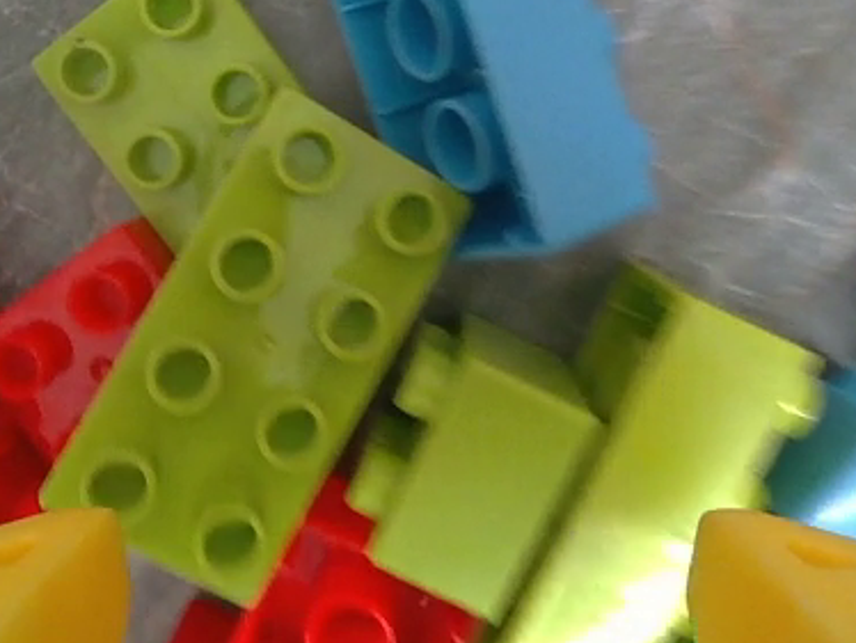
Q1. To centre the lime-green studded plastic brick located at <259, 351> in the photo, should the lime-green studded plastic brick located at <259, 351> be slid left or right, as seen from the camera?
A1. right

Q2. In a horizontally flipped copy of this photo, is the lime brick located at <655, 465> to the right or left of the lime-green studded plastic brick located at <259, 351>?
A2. left

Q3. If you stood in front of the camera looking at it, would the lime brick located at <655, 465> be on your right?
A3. no

